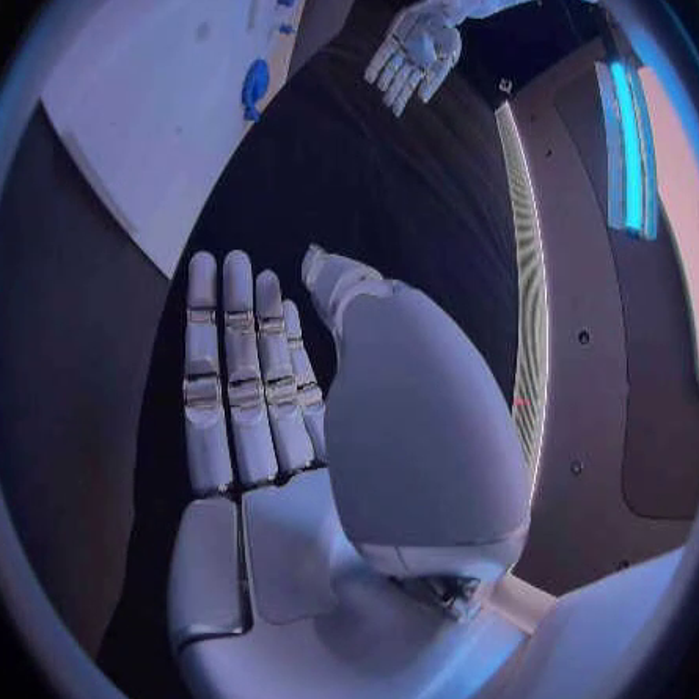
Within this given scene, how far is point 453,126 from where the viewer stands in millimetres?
1084

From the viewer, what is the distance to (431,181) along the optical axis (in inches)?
36.74

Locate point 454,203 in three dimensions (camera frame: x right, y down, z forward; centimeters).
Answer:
(61.5, -67.9, 102.6)

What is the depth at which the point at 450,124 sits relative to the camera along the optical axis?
3.500ft

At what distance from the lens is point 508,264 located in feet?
4.36

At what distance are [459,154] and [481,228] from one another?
0.45 m

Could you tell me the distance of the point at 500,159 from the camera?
57.66 inches

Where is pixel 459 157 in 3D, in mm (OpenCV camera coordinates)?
(748, -1037, 1086)

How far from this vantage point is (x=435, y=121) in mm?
993

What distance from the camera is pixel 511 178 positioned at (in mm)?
1489

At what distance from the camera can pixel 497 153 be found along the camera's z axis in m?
1.45

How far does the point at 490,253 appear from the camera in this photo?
1195mm

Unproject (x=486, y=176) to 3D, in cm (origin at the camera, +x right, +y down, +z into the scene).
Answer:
(109.7, -110.1, 125.7)
